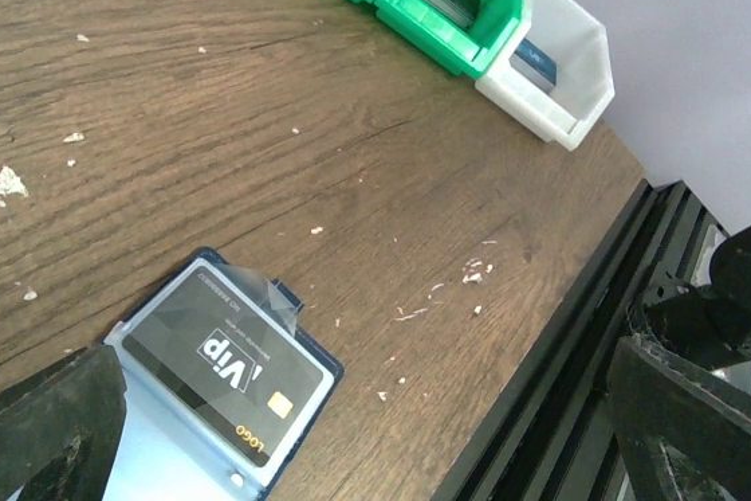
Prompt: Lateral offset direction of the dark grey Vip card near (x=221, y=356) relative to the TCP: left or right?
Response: left

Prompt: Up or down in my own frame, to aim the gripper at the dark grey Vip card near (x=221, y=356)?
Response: down

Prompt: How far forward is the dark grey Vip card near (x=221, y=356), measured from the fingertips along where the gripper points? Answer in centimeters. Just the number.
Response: 12.0

